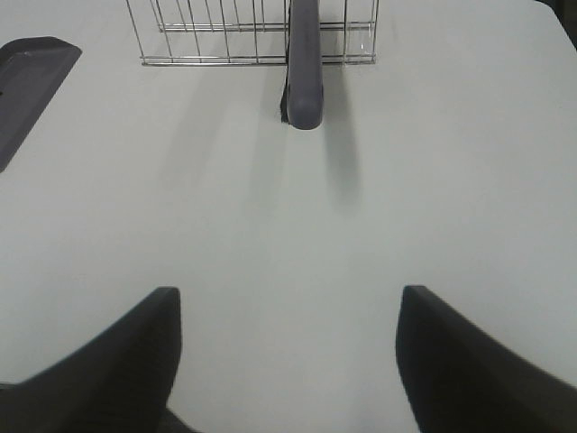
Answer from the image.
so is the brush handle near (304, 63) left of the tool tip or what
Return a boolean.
False
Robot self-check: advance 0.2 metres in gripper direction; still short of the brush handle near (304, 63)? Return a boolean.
True
